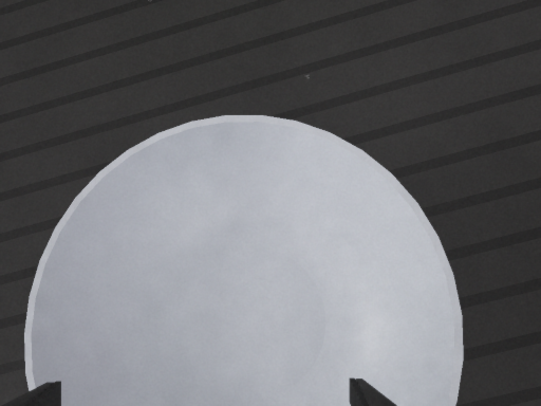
- Need to know the nearer one: the point at x=52, y=268 or the point at x=67, y=203.
a: the point at x=67, y=203 b: the point at x=52, y=268
- b
- How long would a straight line from the point at x=52, y=268 to the bowl located at x=244, y=277 be?
a: 16.0 cm b: 29.4 cm c: 4.7 cm d: 8.7 cm
- d
- Estimate how far from the lens the point at x=41, y=98 is.
a: 51.4 cm b: 167.4 cm c: 28.5 cm d: 92.7 cm
- c
- Could you estimate how far the bowl located at x=244, y=277 is from the camera?
a: 17.3 cm b: 24.6 cm
- b
- Let me know the depth of the point at x=14, y=11.
a: 83.8 cm b: 29.8 cm c: 50.0 cm
- b
- Which is closer: the point at x=66, y=389, the point at x=52, y=187?
a: the point at x=66, y=389 b: the point at x=52, y=187
- a
- Along the viewing direction, how far away is the point at x=463, y=26?
a: 53.6 cm b: 26.0 cm c: 6.2 cm d: 12.7 cm
- b
- What's the as-the-crow-flies distance from the point at x=66, y=389 to the point at x=14, y=11?
a: 6.5 cm b: 14.7 cm c: 22.2 cm d: 9.8 cm
- c
